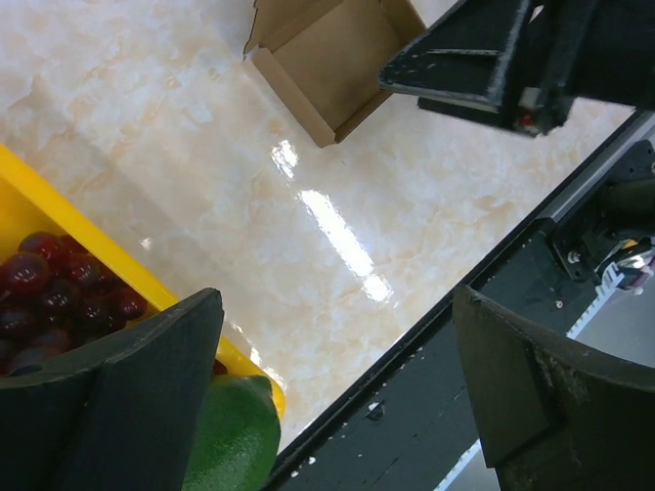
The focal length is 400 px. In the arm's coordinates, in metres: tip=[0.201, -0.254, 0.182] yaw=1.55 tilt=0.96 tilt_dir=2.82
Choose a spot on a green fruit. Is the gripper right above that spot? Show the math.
Green fruit: at (237, 434)
Going straight down, the gripper lands at: (251, 276)
Gap right in the picture ≈ -0.026 m
Gap up in the picture ≈ -0.073 m
Picture right, in the arm's axes = (cos(yaw), sin(yaw)) = (cos(1.55), sin(1.55)) = (0.021, 1.000)
Picture up, in the arm's axes = (-sin(yaw), cos(yaw)) = (-1.000, 0.021)
Move = gap right * picture right + gap up * picture up = -0.026 * (0.021, 1.000) + (-0.073) * (-1.000, 0.021) = (0.072, -0.028) m
New position = tip + move = (0.201, -0.254) + (0.072, -0.028) = (0.273, -0.282) m
Length of the move = sqrt(0.072^2 + (-0.028)^2) = 0.077 m
Lined up (within 0.02 m)? 0.077 >= 0.02, so no
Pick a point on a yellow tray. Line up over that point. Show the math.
Yellow tray: at (46, 204)
Going straight down, the gripper lands at: (251, 276)
Gap right in the picture ≈ -0.117 m
Gap up in the picture ≈ 0.042 m
Picture right, in the arm's axes = (cos(yaw), sin(yaw)) = (cos(1.55), sin(1.55)) = (0.021, 1.000)
Picture up, in the arm's axes = (-sin(yaw), cos(yaw)) = (-1.000, 0.021)
Move = gap right * picture right + gap up * picture up = -0.117 * (0.021, 1.000) + 0.042 * (-1.000, 0.021) = (-0.044, -0.116) m
New position = tip + move = (0.201, -0.254) + (-0.044, -0.116) = (0.157, -0.370) m
Length of the move = sqrt((-0.044)^2 + (-0.116)^2) = 0.124 m
Lined up before the move (within 0.02 m)? 0.124 >= 0.02, so no
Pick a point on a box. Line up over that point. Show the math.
Box: at (323, 50)
Going straight down, the gripper lands at: (251, 276)
Gap right in the picture ≈ 0.055 m
Gap up in the picture ≈ 0.181 m
Picture right, in the arm's axes = (cos(yaw), sin(yaw)) = (cos(1.55), sin(1.55)) = (0.021, 1.000)
Picture up, in the arm's axes = (-sin(yaw), cos(yaw)) = (-1.000, 0.021)
Move = gap right * picture right + gap up * picture up = 0.055 * (0.021, 1.000) + 0.181 * (-1.000, 0.021) = (-0.180, 0.059) m
New position = tip + move = (0.201, -0.254) + (-0.180, 0.059) = (0.021, -0.195) m
Length of the move = sqrt((-0.180)^2 + 0.059^2) = 0.189 m
Lined up before the move (within 0.02 m)? 0.189 >= 0.02, so no
